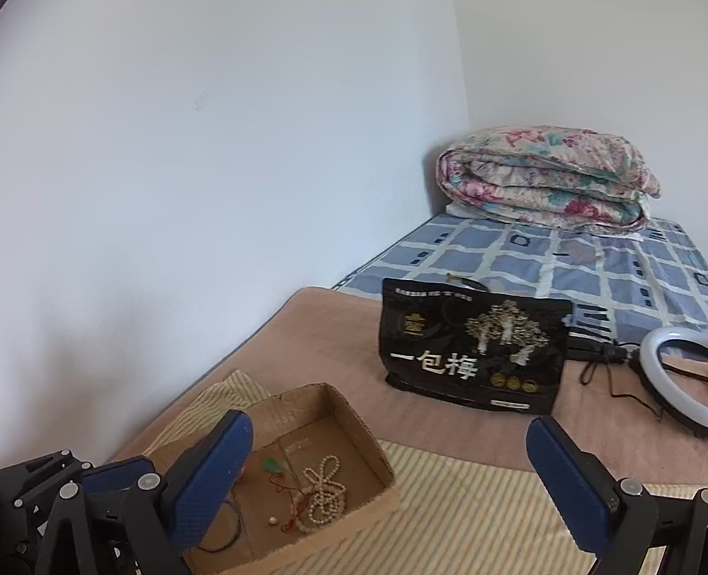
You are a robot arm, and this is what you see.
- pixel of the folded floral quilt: [546, 180]
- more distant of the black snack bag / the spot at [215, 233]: spot at [215, 233]
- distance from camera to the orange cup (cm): Not in view.
